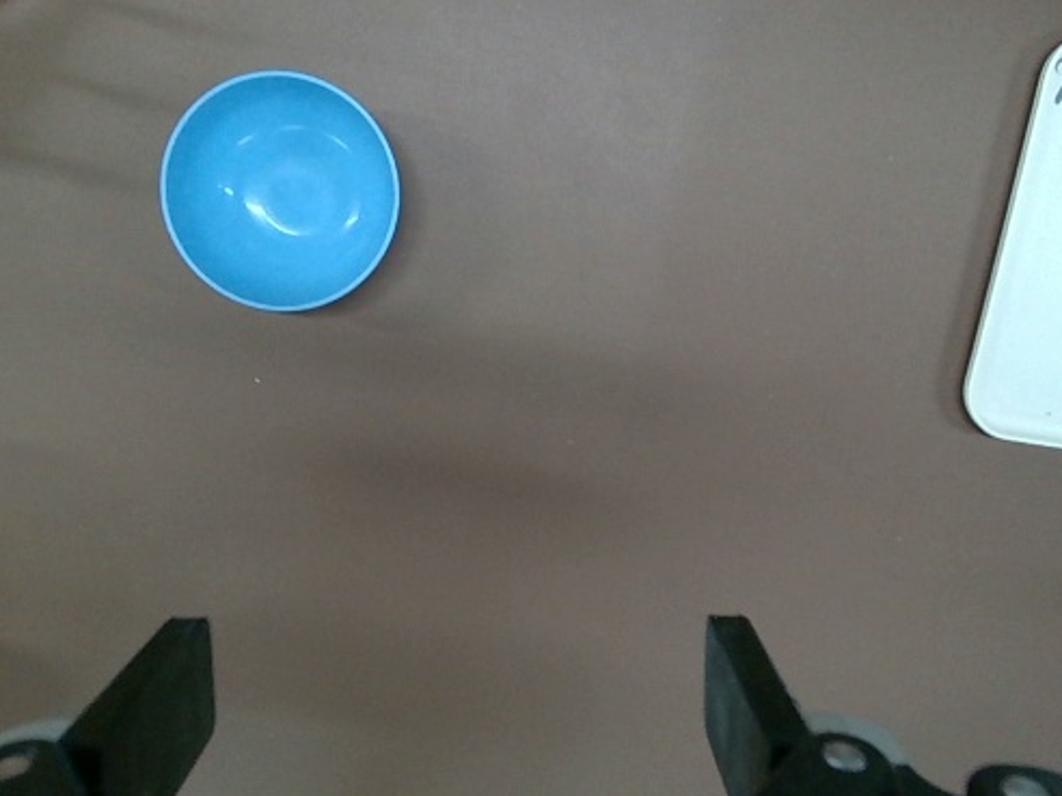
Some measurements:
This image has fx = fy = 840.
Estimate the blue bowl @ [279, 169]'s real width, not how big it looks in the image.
13.5 centimetres.
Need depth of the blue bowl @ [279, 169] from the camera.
51.0 centimetres.
